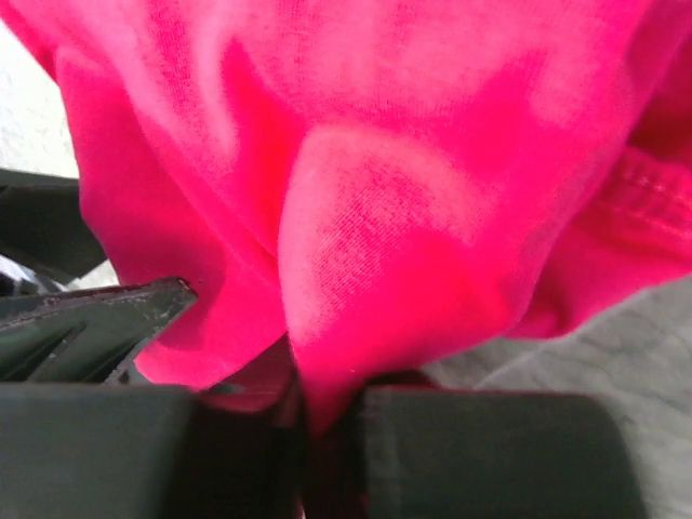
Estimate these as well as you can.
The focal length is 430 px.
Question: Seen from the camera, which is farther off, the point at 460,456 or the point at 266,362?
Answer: the point at 266,362

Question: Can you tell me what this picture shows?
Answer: A bright pinkish-red piece of fabric is pinched between the dark fingers of a gripper, with a grey surface on the right and some black parts on the left.

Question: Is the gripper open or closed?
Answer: The gripper is closed on the thing it is holding.

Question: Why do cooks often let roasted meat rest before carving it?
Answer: Resting helps the meat keep more of its juices when it is cut.

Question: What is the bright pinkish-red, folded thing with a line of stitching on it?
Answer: It is a piece of cloth, possibly a garment.

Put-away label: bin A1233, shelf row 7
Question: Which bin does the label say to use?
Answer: The label says to use bin A1233.

